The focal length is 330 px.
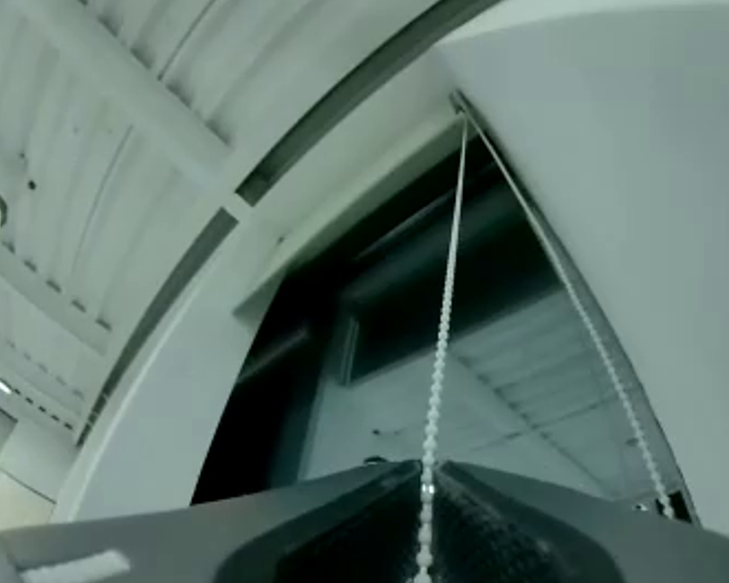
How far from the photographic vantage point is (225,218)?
130.9cm

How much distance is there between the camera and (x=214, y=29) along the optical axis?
101.2 centimetres

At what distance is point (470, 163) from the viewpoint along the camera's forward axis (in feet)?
2.823

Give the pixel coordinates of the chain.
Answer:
[445, 302]

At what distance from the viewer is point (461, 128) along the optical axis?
82.3cm

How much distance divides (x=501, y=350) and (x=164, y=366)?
169.6 centimetres

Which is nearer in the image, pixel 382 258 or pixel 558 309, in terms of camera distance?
pixel 382 258

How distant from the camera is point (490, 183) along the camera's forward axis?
874mm

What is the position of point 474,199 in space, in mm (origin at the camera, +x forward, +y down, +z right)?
(913, -275, 314)

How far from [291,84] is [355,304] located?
83.0cm

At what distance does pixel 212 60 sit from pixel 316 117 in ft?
1.586

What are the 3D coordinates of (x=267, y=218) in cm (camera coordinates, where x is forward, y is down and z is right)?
(112.9, -24.5, -33.2)

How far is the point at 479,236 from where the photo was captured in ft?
3.127

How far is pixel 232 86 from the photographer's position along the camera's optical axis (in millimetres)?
1135

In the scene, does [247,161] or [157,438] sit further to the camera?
[247,161]

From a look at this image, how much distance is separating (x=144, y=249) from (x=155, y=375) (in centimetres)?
126.8

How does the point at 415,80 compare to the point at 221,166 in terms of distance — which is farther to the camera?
the point at 221,166

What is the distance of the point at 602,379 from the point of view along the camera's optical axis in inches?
73.73
